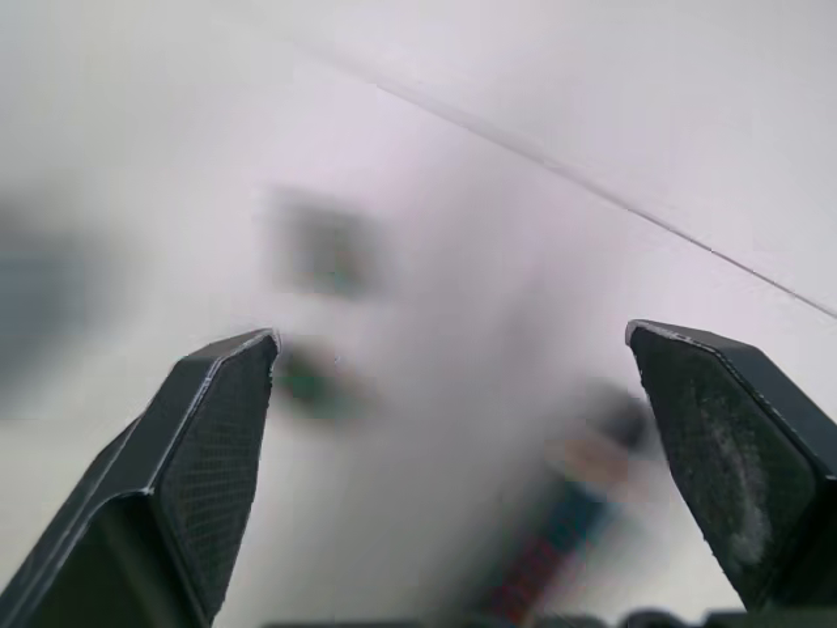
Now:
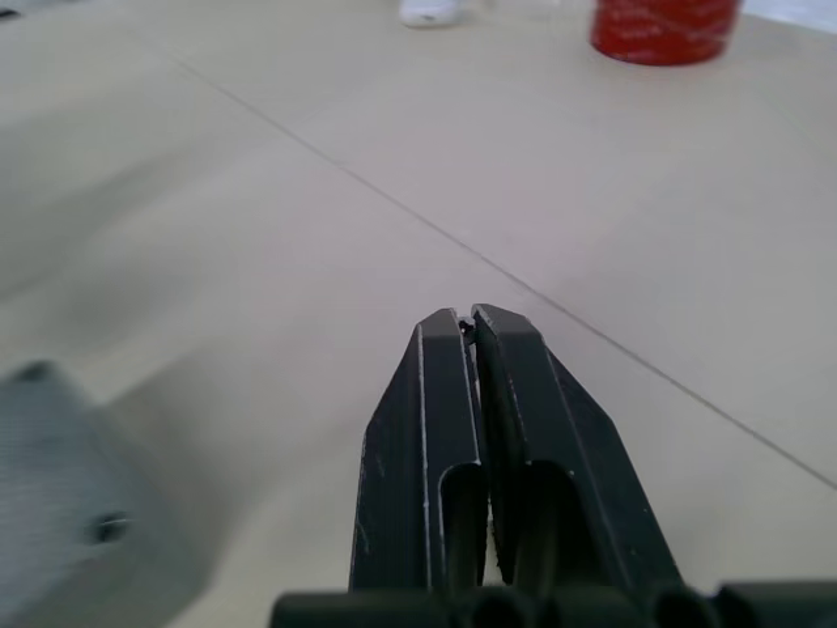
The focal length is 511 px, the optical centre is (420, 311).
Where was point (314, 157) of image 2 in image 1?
out of view
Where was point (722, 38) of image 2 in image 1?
out of view
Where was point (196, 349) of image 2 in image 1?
[63, 158]
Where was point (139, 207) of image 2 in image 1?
out of view
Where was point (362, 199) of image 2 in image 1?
out of view
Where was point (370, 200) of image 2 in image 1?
out of view
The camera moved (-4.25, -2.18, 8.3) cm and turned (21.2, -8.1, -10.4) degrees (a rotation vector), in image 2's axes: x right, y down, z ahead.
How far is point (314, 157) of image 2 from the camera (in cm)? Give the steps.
In image 1: out of view, so can't triangulate
Depth by eye ≈ 34.4 cm
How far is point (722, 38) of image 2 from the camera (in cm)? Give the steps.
In image 1: out of view, so can't triangulate
Depth by eye ≈ 37.3 cm
